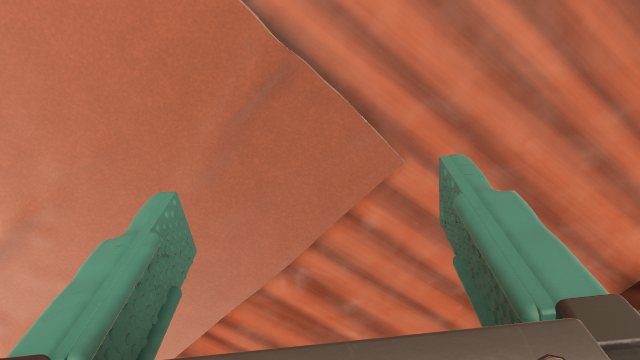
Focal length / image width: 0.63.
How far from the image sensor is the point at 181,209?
0.152 m

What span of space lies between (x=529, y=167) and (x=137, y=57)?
1.235ft

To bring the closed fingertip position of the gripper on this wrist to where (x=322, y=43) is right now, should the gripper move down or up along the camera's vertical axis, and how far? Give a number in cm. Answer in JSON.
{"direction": "up", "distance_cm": 12.5}

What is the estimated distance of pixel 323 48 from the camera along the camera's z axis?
344 mm

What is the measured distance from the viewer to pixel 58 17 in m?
0.325

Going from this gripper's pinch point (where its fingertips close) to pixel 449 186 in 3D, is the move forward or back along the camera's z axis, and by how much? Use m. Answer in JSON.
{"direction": "back", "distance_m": 0.020}

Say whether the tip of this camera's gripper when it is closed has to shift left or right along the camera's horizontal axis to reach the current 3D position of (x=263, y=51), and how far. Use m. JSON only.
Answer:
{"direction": "left", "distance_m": 0.042}

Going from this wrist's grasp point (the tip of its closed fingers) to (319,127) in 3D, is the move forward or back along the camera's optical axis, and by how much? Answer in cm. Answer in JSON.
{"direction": "forward", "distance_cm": 22.1}

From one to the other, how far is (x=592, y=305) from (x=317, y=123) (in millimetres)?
312

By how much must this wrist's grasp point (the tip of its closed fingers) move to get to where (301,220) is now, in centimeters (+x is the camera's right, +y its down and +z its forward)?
(-1.6, 3.2, 27.1)

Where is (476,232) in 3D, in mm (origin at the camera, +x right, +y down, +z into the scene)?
(40, 13, 104)

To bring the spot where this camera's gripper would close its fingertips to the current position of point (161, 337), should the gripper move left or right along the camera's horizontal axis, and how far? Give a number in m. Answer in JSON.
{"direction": "left", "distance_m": 0.043}

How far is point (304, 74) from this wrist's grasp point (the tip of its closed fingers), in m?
0.220

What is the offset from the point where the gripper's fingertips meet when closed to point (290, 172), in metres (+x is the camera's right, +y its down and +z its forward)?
(-0.025, -0.017, 0.243)

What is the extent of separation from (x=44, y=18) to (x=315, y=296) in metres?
0.377

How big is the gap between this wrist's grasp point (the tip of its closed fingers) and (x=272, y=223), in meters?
0.279

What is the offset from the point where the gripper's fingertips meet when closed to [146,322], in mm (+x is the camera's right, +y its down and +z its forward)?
(-46, 31, -37)

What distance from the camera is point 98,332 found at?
9.2 cm

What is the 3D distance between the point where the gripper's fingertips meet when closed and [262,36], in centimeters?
21.7

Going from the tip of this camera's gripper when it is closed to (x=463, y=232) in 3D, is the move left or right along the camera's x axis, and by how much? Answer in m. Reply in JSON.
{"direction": "right", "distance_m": 0.046}
